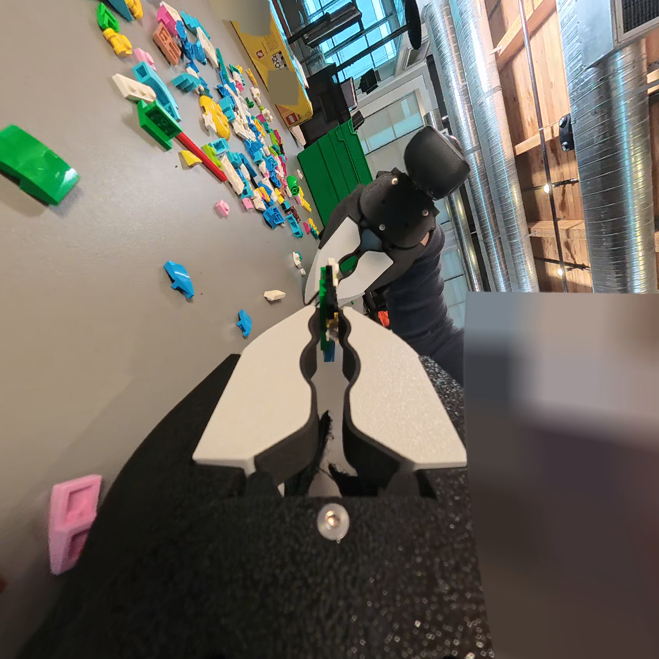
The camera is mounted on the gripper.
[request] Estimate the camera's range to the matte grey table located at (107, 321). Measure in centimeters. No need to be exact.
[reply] About 9 cm.
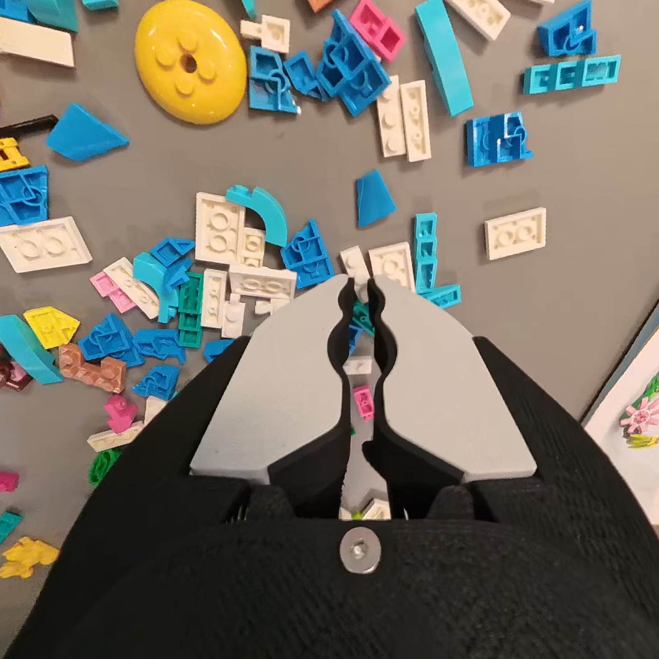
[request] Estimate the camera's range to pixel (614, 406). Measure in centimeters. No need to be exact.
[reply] About 19 cm.
